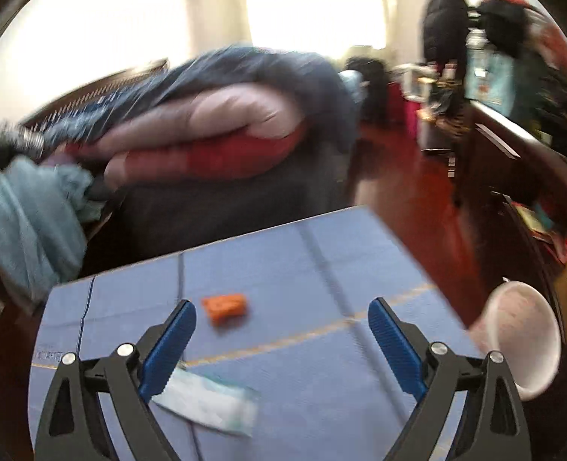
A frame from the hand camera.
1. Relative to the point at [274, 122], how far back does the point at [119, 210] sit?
26.8 centimetres
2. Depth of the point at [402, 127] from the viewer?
209.8 centimetres
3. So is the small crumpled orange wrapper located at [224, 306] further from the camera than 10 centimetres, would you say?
Yep
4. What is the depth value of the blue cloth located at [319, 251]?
26.9 centimetres
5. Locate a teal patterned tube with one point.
Not found
